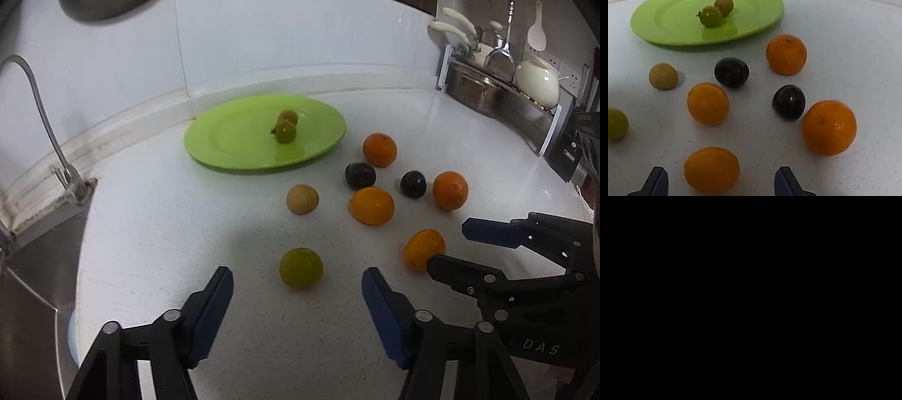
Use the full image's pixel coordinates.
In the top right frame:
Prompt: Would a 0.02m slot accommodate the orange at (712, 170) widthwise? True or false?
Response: false

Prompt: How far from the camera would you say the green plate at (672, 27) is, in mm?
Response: 292

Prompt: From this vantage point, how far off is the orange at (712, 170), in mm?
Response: 133

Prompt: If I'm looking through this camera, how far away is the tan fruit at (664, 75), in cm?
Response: 20.4

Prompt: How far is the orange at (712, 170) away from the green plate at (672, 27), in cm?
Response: 22.4

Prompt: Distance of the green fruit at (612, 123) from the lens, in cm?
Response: 16.9

